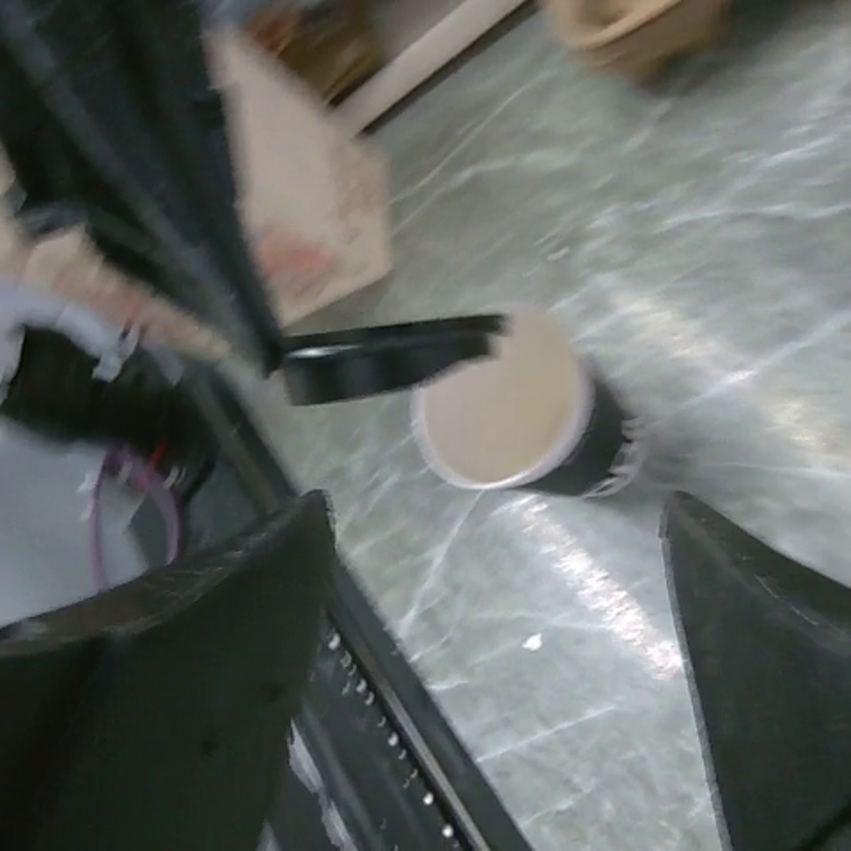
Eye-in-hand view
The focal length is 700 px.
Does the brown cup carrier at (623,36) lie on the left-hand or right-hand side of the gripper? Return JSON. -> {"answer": "right"}
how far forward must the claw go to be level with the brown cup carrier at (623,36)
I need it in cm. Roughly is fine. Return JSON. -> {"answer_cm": 34}
